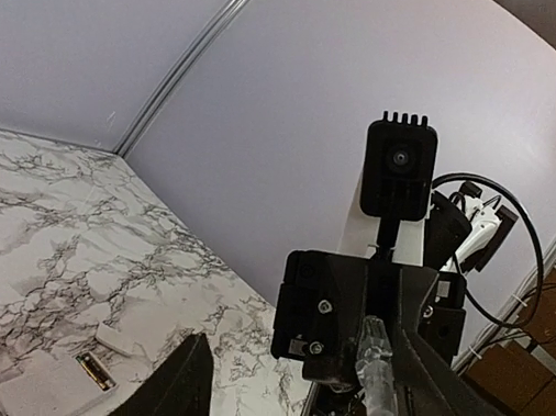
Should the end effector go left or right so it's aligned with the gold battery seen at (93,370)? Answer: Left for the gold battery seen at (93,370).
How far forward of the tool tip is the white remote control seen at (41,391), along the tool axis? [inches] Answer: Looks like 2.2 inches.
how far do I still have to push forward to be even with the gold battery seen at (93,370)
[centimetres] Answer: 11.7 centimetres.
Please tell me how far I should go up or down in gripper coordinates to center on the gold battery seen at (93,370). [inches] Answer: The TCP, moving up or down in the end effector's frame to center on the gold battery seen at (93,370), needs to go 8.9 inches down.
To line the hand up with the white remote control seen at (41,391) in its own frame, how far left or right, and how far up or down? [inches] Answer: Go 8.7 inches to the left and 7.2 inches down.
